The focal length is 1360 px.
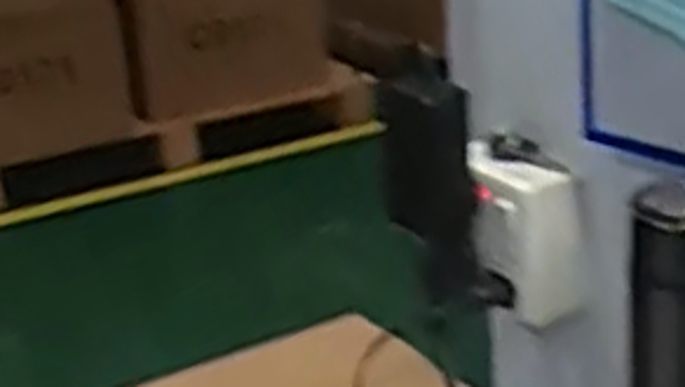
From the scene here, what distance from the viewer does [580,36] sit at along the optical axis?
2.386 feet

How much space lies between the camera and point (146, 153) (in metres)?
2.887

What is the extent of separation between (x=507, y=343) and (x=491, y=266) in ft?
0.774

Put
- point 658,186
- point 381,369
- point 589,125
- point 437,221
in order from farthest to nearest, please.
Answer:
point 381,369 > point 437,221 > point 589,125 > point 658,186

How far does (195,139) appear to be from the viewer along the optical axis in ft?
9.726

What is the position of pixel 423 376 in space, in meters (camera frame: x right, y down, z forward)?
(0.071, 0.160, 1.180)

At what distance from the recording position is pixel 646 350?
0.676 m

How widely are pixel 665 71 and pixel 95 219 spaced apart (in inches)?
86.85

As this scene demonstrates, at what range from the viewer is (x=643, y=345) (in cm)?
67.6

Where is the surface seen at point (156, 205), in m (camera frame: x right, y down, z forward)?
(-0.402, 0.026, 2.935)

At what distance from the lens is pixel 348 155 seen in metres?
2.885

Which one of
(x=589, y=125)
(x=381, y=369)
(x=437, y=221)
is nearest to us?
(x=589, y=125)

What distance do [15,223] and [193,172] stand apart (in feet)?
1.307

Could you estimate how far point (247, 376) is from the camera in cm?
119.4

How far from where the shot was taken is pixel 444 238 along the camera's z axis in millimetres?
817

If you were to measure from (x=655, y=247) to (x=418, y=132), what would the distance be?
0.168m

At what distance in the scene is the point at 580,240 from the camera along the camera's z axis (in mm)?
773

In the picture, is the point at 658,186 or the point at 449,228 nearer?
the point at 658,186

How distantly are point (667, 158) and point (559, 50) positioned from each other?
9.8 centimetres

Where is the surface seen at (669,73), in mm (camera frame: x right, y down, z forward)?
(176, -64, 728)

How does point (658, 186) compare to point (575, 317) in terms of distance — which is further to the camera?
point (575, 317)

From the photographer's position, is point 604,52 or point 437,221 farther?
point 437,221

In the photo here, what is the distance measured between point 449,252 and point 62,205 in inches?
83.70
